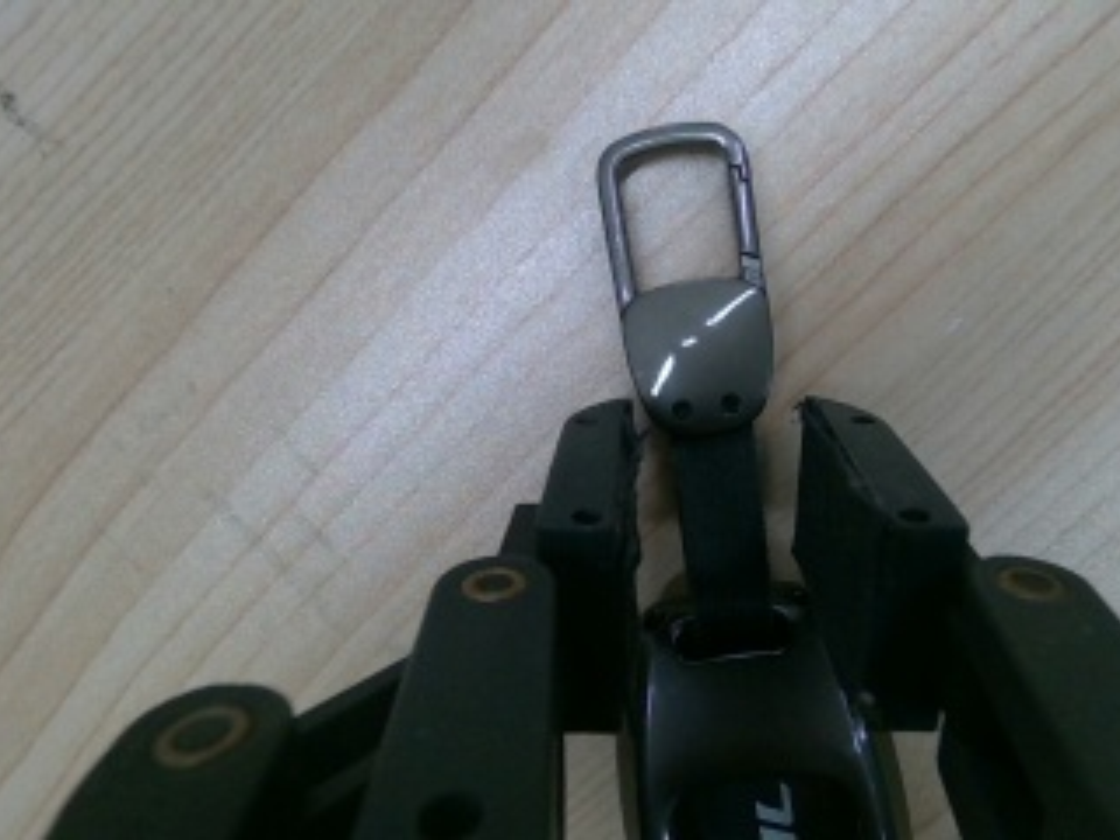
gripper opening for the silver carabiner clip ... 2 cm
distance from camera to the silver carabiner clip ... 9 cm
